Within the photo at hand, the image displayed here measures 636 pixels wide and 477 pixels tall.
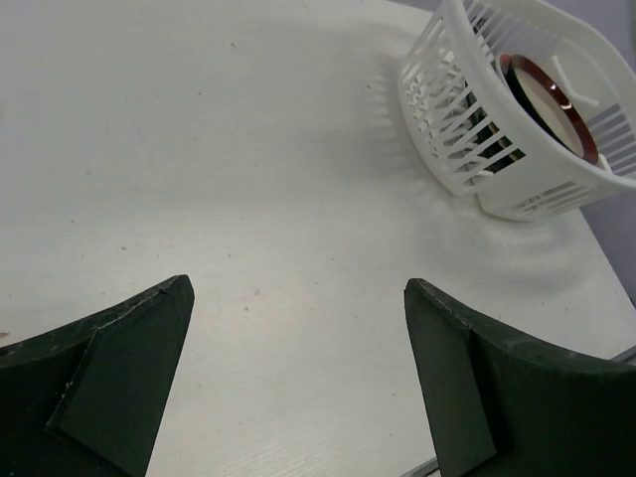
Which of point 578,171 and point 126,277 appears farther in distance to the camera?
point 578,171

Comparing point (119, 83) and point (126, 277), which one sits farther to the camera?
point (119, 83)

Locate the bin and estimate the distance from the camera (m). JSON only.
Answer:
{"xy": [456, 139], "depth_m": 0.529}

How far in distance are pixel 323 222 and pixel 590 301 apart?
46.6 centimetres

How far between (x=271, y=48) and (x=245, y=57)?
4.9cm

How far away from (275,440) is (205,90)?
1.236ft

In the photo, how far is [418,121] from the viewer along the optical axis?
0.540 metres

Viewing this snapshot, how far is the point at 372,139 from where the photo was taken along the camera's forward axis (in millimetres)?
539

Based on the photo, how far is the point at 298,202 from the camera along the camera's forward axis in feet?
1.456

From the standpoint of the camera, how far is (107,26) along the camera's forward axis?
43.0cm

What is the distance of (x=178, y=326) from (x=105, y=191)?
0.271 m

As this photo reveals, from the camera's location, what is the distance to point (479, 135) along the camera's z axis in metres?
0.494

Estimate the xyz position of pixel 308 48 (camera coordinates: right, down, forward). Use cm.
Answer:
(-0.3, -28.1, 56.2)

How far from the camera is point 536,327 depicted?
52.7 cm

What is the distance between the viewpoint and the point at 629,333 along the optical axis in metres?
0.612

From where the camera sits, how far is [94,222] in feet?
1.120

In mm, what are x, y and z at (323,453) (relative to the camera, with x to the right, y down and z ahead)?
(12, 188, 345)

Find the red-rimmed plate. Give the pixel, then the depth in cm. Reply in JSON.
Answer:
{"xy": [547, 95], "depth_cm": 62.5}
